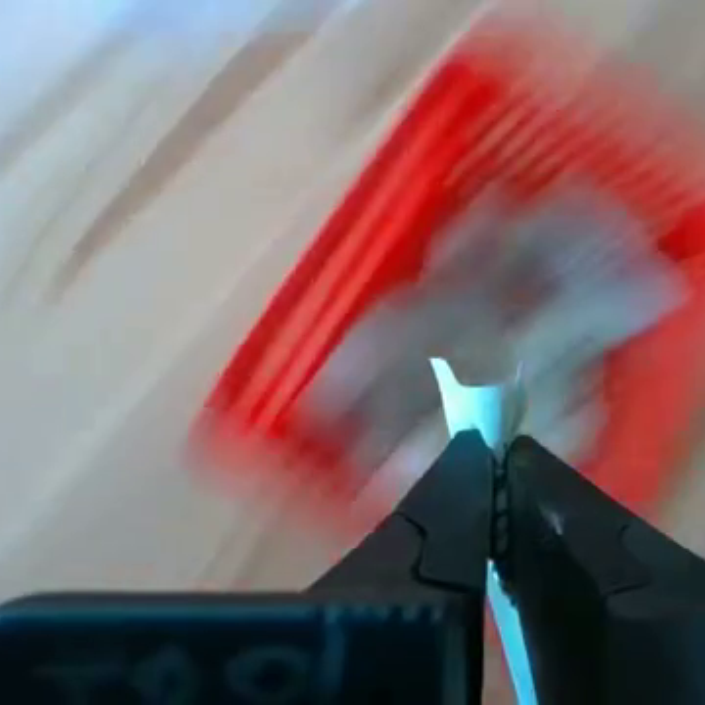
Question: Need depth of the basket at pixel x=478, y=294 from the camera. Answer in a sentence.
Answer: The basket at pixel x=478, y=294 sits about 9 inches away.

